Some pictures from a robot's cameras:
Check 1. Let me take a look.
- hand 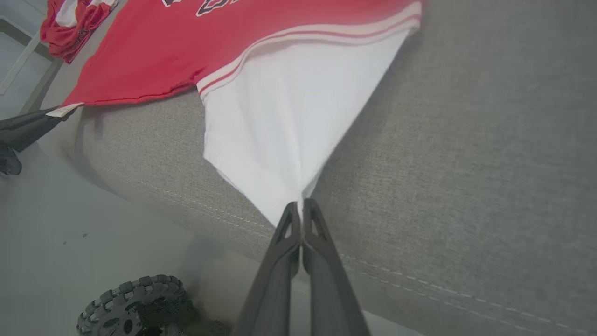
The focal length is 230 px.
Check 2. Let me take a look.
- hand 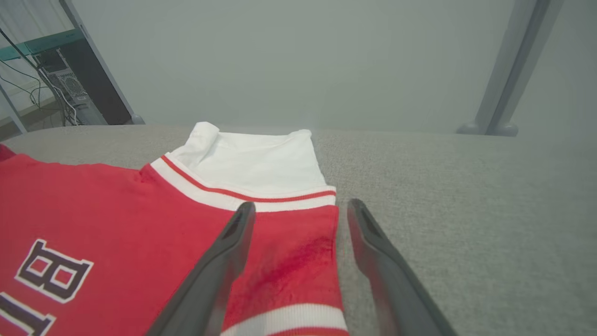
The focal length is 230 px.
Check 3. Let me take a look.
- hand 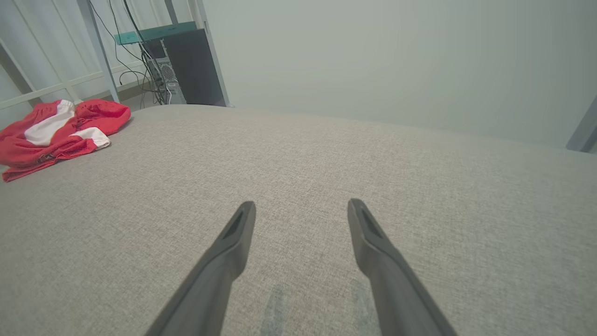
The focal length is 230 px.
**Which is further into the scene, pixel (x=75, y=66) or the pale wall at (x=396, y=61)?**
pixel (x=75, y=66)

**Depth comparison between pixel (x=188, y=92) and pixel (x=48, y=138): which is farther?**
pixel (x=188, y=92)

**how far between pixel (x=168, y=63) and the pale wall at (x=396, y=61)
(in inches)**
40.9

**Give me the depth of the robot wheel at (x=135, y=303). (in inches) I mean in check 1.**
17.2

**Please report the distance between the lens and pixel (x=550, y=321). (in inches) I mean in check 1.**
3.0

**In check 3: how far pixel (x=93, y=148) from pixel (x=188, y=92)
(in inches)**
38.4

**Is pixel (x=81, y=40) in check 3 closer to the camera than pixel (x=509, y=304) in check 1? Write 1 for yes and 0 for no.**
0

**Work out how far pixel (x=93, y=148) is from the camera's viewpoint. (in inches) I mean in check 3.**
13.2

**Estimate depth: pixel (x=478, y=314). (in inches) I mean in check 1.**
3.4

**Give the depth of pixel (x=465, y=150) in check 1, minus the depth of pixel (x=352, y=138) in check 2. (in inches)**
-5.4

